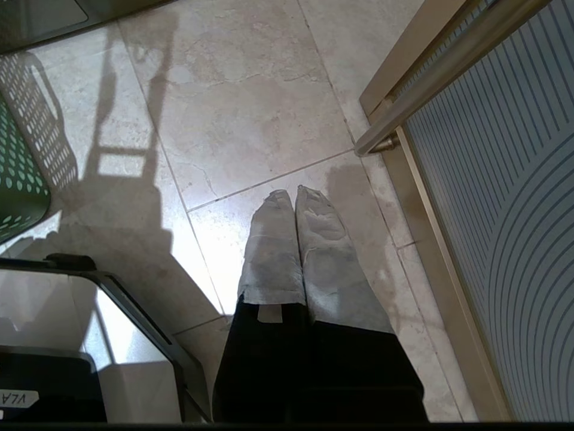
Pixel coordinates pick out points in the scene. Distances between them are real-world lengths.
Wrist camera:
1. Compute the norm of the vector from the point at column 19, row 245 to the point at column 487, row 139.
Around 74.1 centimetres
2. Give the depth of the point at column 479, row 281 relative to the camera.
Around 56.1 centimetres
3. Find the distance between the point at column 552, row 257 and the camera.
Around 40.4 centimetres
